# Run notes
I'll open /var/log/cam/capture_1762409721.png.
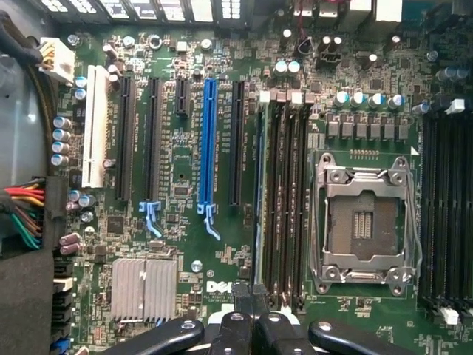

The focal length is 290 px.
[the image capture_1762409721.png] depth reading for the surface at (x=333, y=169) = 0.212 metres
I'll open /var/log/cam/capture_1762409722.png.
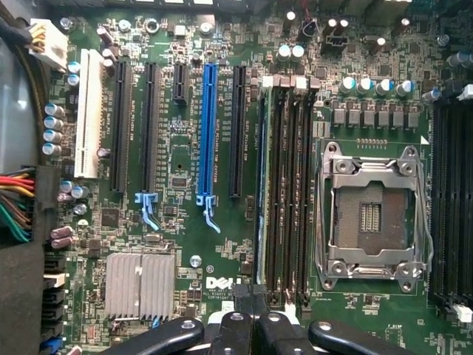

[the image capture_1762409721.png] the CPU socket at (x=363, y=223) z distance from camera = 0.215 metres
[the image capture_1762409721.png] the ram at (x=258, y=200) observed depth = 0.202 metres
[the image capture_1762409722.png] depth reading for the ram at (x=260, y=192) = 0.198 metres
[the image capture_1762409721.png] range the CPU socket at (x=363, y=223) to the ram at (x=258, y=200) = 0.082 metres
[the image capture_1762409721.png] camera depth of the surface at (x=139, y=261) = 0.207 metres
